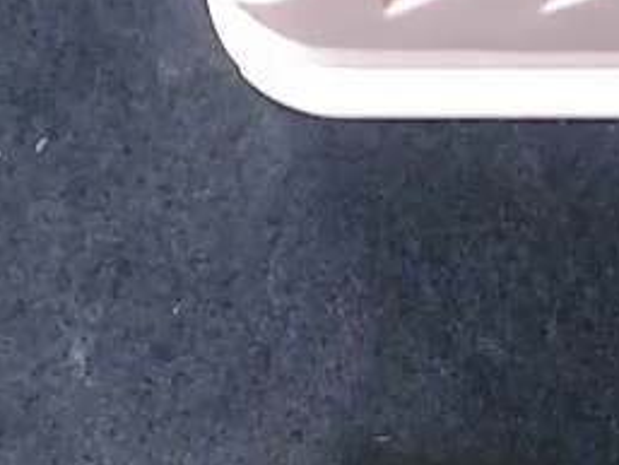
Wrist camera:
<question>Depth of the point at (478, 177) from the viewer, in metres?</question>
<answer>It's about 0.137 m away.</answer>
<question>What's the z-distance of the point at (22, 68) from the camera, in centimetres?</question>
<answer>Estimated at 15.0 cm.</answer>
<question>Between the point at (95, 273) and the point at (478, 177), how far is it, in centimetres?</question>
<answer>Somewhere around 5.1 cm.</answer>
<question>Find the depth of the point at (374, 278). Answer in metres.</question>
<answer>Approximately 0.137 m.</answer>
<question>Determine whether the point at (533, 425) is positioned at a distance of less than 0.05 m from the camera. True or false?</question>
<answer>false</answer>
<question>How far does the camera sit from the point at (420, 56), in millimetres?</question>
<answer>Around 134 mm.</answer>
